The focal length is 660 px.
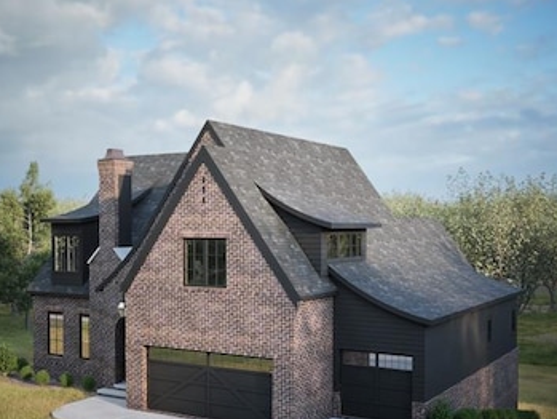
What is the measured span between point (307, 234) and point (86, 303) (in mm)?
10943

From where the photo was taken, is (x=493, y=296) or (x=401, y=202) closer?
(x=493, y=296)

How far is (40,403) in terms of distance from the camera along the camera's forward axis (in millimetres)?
22593

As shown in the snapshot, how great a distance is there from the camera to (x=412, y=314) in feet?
64.7

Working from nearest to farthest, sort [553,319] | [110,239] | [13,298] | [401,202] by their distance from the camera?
[110,239], [13,298], [553,319], [401,202]

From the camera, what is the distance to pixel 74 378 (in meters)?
26.5

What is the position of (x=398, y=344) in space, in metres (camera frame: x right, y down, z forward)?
(3.66, 4.13, 20.09)

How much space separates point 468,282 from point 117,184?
14768mm

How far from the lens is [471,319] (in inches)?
942

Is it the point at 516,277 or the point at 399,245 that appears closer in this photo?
the point at 399,245

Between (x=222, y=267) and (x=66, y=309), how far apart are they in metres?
10.3

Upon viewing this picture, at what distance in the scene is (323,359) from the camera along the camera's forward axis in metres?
20.5

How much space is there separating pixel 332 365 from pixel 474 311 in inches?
246

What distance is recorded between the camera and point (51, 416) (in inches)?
824

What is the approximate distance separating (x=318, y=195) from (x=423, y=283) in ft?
16.5

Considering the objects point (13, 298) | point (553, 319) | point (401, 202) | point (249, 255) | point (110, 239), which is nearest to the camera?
point (249, 255)

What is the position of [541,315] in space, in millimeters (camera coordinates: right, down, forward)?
(25028, 10134, 62914)

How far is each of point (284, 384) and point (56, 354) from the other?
1304cm

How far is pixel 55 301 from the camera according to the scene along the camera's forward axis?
1092 inches

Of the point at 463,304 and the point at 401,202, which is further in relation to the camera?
the point at 401,202

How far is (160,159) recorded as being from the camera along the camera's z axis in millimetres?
29818

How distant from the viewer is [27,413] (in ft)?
69.4

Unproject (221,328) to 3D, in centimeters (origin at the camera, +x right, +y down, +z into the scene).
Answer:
(-178, 368, 2019)
